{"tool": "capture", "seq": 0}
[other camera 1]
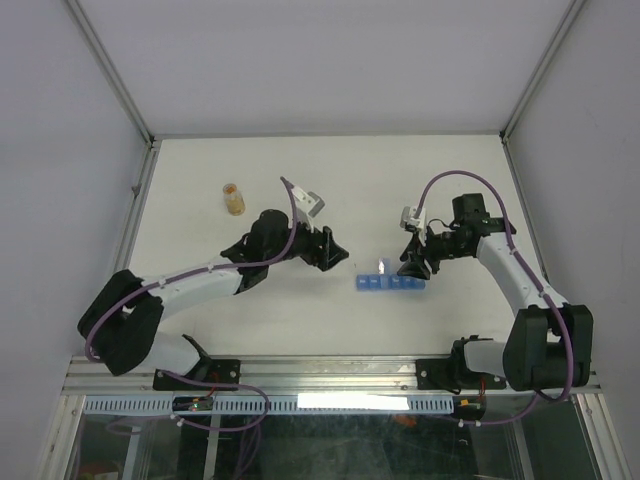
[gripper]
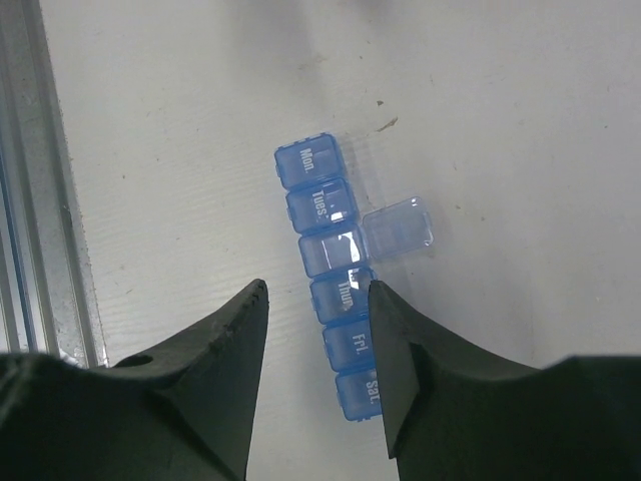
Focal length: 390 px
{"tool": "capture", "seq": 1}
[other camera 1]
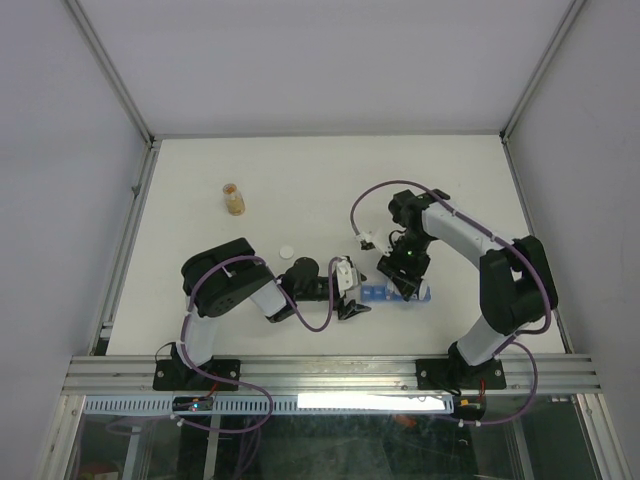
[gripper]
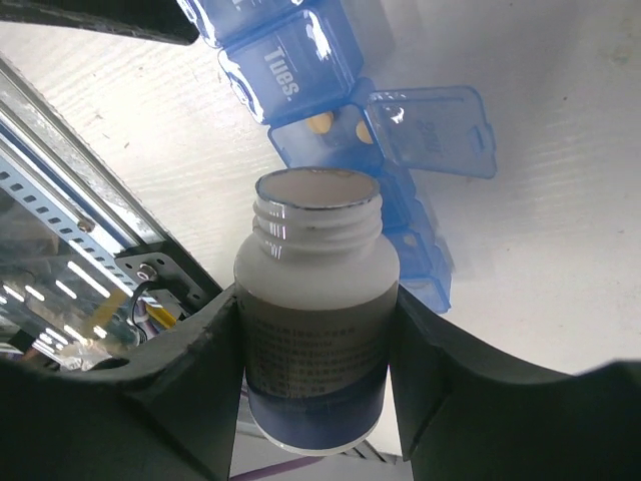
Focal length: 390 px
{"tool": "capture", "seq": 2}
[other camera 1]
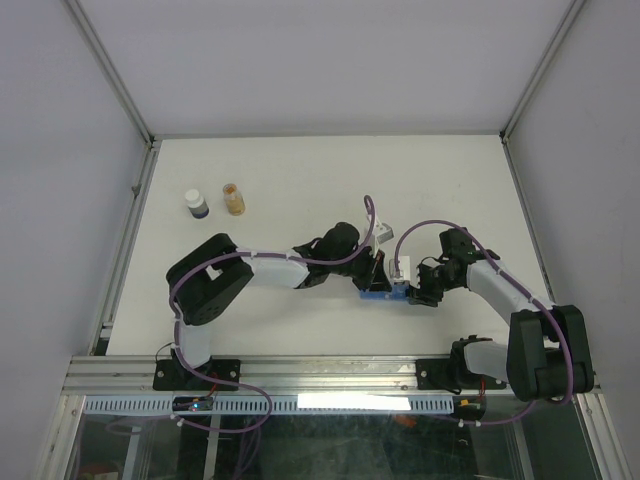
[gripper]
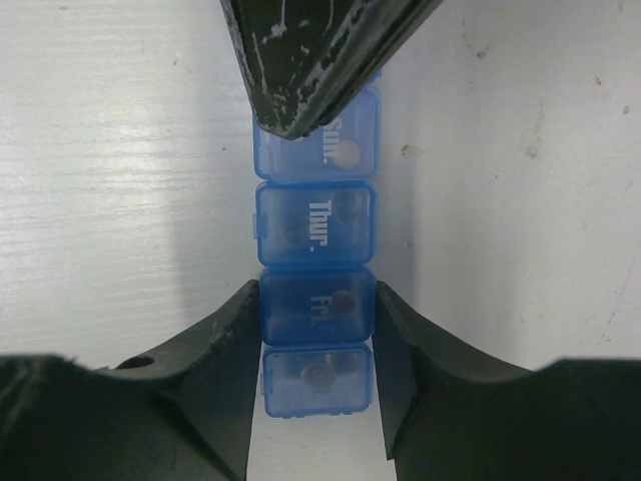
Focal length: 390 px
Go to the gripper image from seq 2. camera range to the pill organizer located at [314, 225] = 12.5cm
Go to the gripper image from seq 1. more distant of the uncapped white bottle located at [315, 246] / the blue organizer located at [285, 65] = the blue organizer
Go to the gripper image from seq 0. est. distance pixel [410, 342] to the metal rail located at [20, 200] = 33.5cm
